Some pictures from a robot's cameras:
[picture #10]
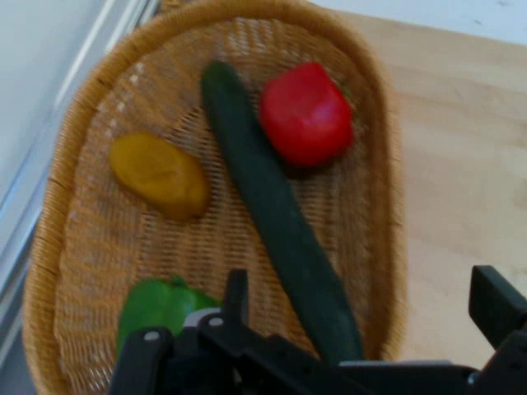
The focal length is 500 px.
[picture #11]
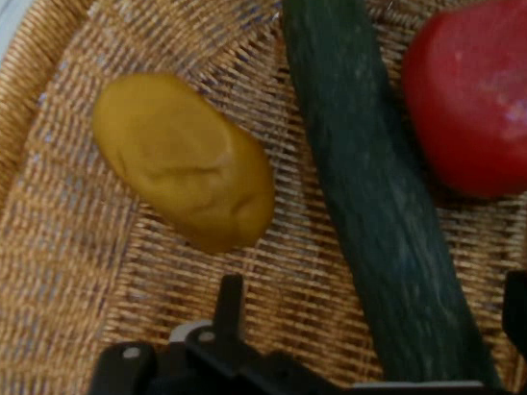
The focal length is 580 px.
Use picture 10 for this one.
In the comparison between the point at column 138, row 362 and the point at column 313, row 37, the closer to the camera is the point at column 138, row 362.
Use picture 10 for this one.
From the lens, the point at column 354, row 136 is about 392 millimetres away.
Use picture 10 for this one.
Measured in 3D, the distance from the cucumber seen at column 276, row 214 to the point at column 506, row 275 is 170 millimetres.
